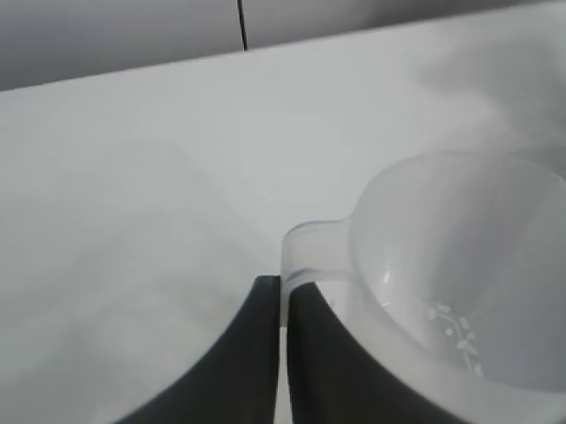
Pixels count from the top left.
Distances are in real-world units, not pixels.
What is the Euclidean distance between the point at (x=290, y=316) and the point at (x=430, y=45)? Straight line: 34.1 cm.
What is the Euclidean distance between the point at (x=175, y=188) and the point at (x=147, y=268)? Straight line: 6.0 cm.
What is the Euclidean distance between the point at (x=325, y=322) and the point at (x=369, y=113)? Straight line: 27.6 cm.
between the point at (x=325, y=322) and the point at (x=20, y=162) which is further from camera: The point at (x=20, y=162) is the farther one.
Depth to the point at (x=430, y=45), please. Roughly 38.2 cm from the viewpoint.
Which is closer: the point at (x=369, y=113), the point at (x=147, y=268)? That's the point at (x=147, y=268).
